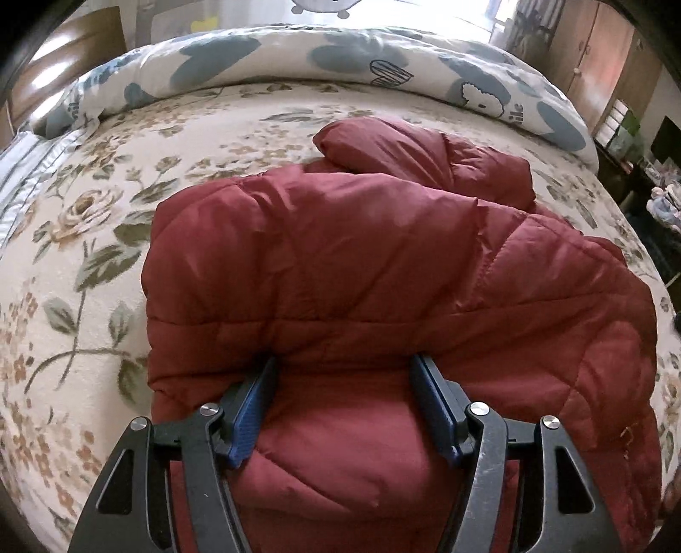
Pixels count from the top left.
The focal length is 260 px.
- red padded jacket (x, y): [383, 263]
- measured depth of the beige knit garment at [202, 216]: No beige knit garment in this image
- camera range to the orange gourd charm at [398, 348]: Not in this picture
